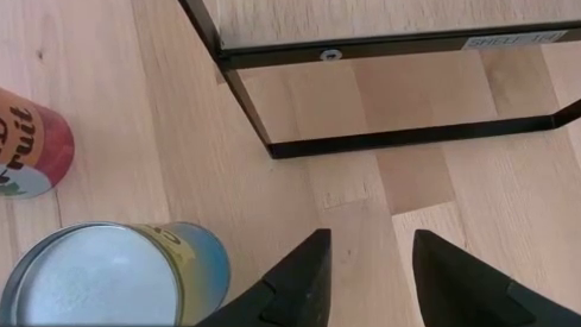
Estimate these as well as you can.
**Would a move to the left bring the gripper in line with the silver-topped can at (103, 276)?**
yes

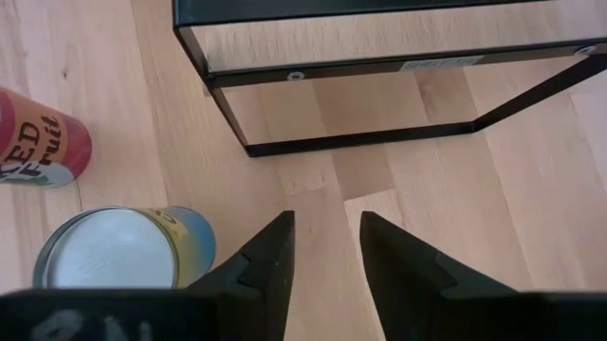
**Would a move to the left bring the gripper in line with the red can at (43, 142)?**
yes

